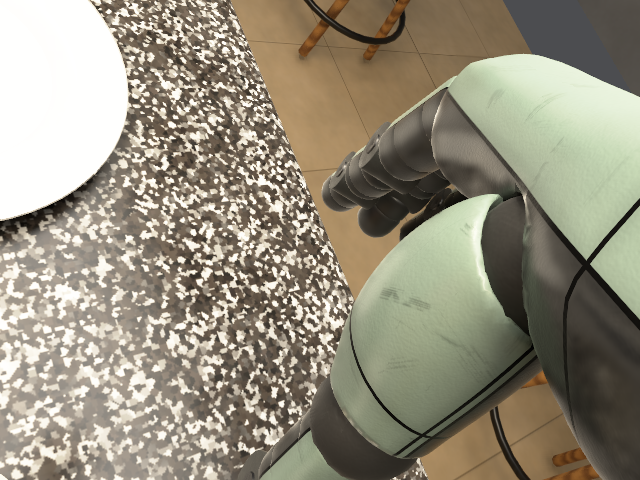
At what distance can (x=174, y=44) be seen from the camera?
54.0cm

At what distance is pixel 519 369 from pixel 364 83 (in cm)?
226.9

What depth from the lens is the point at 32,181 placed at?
39.8 cm

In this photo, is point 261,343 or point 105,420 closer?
point 105,420

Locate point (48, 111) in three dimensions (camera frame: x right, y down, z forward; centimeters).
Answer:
(-19.4, -9.2, 43.9)

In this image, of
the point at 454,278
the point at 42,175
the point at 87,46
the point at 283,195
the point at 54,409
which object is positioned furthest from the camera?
the point at 283,195

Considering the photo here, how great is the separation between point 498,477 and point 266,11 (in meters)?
1.696

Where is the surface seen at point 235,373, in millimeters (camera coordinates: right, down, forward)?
(-60, 95, 437)

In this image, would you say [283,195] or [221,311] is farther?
[283,195]

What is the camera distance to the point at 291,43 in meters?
2.148

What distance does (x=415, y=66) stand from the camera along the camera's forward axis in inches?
98.75

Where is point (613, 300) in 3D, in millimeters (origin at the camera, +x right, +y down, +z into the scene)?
(31, 6, 64)

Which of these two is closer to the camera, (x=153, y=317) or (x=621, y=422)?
(x=621, y=422)

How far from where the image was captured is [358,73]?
228.2cm

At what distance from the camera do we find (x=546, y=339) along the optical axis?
7.6 cm

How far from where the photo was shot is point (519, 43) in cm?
311.2

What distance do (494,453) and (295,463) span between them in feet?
6.219

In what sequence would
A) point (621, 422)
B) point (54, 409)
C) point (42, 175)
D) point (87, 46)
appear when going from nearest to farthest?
point (621, 422) → point (54, 409) → point (42, 175) → point (87, 46)

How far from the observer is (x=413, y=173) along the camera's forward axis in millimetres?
167

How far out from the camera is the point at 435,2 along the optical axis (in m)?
2.826

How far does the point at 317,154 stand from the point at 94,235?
62.46 inches

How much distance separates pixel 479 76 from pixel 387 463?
7.6cm

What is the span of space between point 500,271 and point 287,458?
62mm
